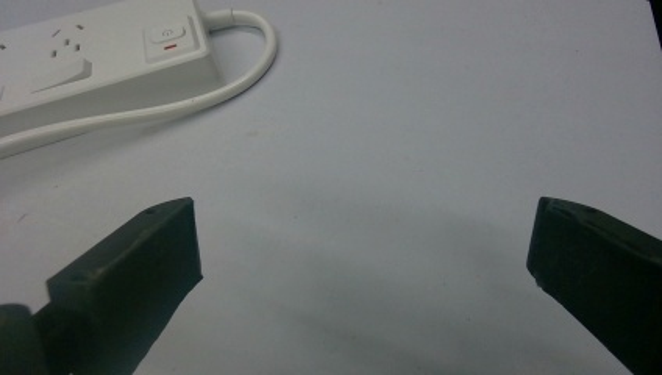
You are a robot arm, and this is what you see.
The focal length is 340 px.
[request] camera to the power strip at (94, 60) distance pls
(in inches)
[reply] The camera is 7.3 in from the power strip at (94, 60).
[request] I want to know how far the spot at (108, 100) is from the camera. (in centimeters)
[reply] 17.9 cm from the camera.
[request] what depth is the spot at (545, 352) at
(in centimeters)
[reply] Approximately 11.2 cm.
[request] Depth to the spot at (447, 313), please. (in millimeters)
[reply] The camera is 121 mm from the spot at (447, 313).
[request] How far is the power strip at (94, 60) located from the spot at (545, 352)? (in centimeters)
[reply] It's about 24.7 cm.
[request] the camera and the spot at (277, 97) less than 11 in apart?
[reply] yes
